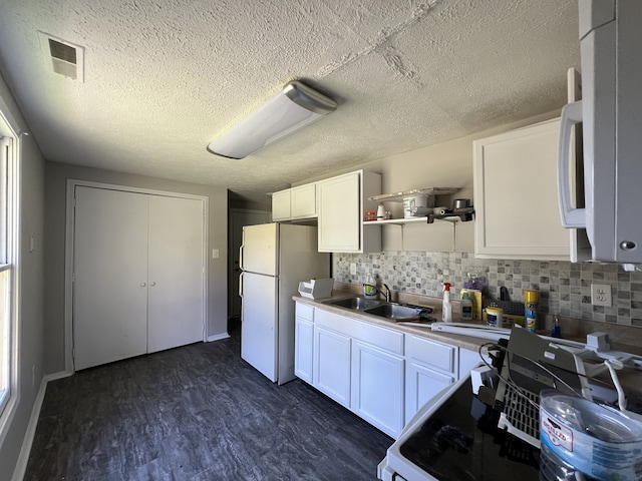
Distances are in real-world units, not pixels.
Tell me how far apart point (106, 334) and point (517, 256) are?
12.8ft

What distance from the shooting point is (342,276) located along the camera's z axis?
9.78 ft

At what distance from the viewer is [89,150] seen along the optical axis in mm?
2408

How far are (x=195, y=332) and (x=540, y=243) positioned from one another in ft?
12.4

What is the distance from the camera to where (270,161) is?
8.63 ft

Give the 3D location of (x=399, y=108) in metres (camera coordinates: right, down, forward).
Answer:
(0.47, -0.79, 1.64)

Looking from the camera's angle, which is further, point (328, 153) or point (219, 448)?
point (328, 153)

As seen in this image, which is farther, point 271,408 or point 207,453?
point 271,408

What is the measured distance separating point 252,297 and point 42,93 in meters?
2.24

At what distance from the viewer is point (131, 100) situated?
5.09ft

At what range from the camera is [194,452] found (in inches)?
71.0

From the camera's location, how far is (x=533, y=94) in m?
1.49

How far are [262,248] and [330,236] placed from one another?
75 centimetres

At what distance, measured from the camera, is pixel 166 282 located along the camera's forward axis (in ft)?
11.1

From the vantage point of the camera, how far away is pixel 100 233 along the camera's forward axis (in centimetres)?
298

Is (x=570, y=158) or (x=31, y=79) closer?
(x=570, y=158)

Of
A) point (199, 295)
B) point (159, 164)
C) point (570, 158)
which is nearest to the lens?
point (570, 158)

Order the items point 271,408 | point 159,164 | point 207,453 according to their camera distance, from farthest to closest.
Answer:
point 159,164 > point 271,408 > point 207,453

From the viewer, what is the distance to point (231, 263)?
480 centimetres

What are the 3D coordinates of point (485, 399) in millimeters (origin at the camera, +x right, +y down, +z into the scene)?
(537, 520, 889)

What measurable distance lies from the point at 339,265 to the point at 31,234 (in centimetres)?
258

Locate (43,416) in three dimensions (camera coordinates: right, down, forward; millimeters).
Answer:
(-2187, 1388, 2143)

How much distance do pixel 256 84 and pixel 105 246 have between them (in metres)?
2.76
